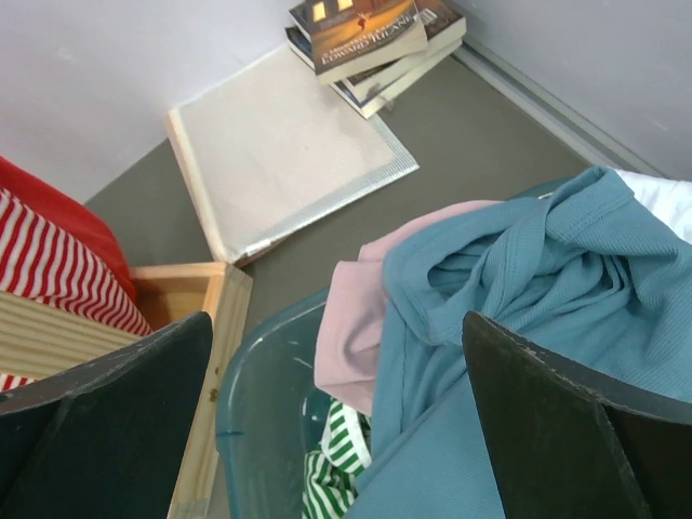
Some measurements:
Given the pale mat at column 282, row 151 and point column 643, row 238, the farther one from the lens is the pale mat at column 282, row 151.
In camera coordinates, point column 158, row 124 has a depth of 63.4 cm.
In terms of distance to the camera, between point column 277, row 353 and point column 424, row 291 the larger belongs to point column 277, row 353.
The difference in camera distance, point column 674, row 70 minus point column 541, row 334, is 5.5 cm.
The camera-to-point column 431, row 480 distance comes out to 25.5 cm.
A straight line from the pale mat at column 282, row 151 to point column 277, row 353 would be 27.2 cm long.
